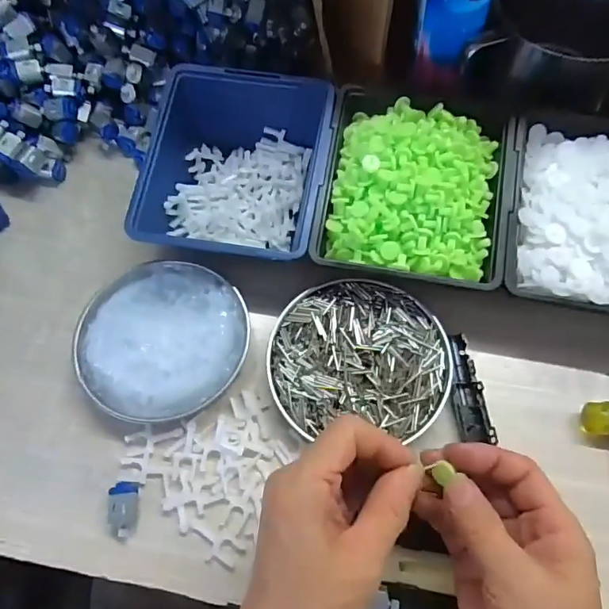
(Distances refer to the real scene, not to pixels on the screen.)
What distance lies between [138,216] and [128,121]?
145mm

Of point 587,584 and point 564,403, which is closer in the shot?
point 587,584

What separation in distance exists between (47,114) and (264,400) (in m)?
0.343

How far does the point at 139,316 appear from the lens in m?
0.381

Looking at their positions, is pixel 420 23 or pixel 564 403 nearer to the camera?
pixel 564 403

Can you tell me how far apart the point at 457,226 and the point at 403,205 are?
0.144 feet

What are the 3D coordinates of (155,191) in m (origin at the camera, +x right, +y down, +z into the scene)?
(-0.125, -0.094, 0.398)

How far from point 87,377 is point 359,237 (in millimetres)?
231

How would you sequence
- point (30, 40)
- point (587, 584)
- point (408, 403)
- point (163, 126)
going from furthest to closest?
point (30, 40) → point (163, 126) → point (408, 403) → point (587, 584)

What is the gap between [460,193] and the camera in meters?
0.366

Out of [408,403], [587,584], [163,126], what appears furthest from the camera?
[163,126]

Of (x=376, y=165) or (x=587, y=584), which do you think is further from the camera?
(x=376, y=165)

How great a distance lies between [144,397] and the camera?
13.74 inches

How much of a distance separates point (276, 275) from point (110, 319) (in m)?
0.137

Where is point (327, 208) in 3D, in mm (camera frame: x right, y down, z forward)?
(18, -76, 376)

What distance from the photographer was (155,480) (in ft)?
1.121

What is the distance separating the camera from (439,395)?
0.347m

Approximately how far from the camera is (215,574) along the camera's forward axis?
319mm

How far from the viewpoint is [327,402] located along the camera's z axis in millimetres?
344

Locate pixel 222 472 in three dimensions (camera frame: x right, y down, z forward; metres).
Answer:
(-0.059, 0.120, 0.341)

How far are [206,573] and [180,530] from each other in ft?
0.108

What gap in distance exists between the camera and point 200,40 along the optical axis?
502mm

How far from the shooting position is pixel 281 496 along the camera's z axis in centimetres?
23.7
